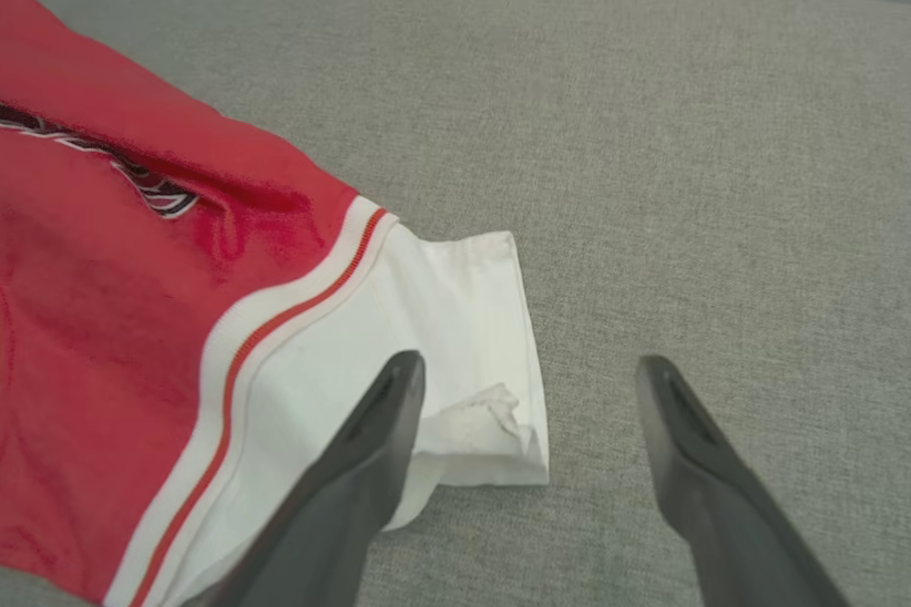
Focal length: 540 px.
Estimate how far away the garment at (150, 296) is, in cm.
18.0
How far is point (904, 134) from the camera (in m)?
0.241
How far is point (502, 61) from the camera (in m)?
0.268
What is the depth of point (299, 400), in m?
0.160
